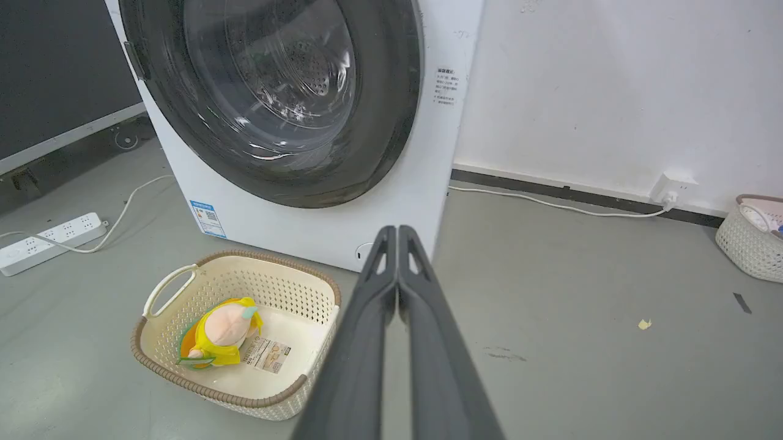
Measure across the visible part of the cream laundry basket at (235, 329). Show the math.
True span: about 25.1 cm
Opposite edges: (206, 398), (267, 255)
Span in pixels = sqrt((267 - 206)^2 + (398 - 255)^2) = 155 px
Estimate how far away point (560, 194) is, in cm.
100.9
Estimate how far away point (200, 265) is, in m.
0.556
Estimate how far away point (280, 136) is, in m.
0.570
